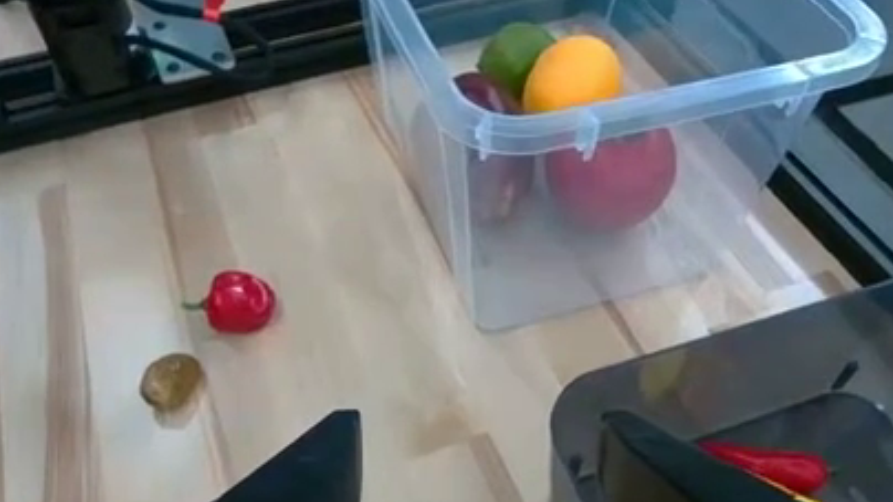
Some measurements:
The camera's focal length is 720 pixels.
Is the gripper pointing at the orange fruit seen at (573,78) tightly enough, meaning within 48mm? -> no
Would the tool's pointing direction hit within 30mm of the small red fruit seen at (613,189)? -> no
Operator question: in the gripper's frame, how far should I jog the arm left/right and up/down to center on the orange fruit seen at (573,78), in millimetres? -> right by 73mm and up by 44mm
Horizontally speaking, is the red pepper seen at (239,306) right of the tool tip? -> no
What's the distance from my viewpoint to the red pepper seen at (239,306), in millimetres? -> 366mm
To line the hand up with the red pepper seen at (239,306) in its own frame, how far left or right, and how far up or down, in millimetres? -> left by 107mm and down by 63mm
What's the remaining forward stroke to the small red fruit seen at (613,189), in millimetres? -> 209mm
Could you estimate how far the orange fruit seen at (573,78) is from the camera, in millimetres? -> 418mm
